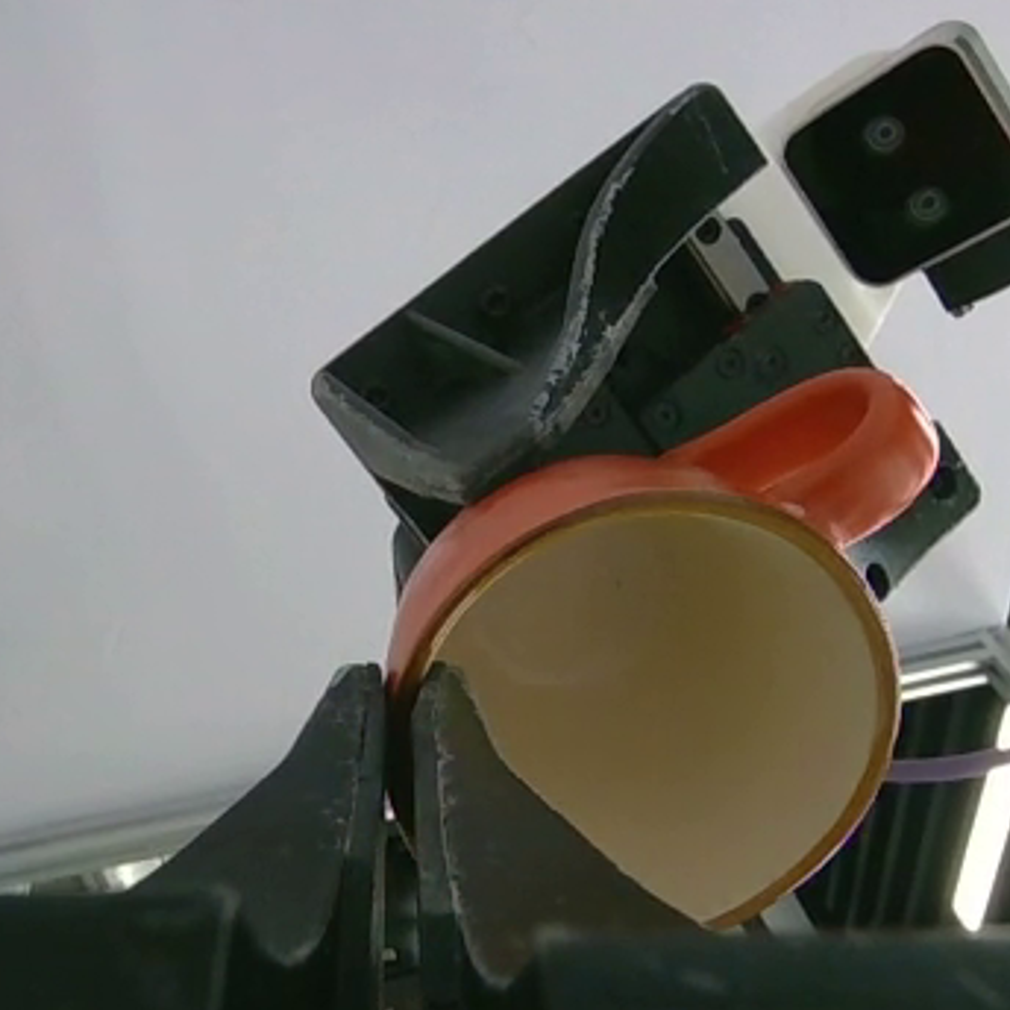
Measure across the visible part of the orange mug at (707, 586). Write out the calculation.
True span ≈ 5.6 cm
Opposite edges: (550, 466), (895, 730)
Span in pixels = √((895 − 550)² + (730 − 466)²) = 434 px
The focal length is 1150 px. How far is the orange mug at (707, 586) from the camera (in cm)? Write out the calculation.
Depth = focal length × true span ÷ span in pixels = 1150 × 5.6 ÷ 434 = 14.8 cm
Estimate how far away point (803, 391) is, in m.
0.154
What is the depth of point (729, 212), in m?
0.255
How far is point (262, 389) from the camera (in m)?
0.702
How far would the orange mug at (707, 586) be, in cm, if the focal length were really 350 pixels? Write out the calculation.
Depth = focal length × true span ÷ span in pixels = 350 × 5.6 ÷ 434 = 4.5 cm
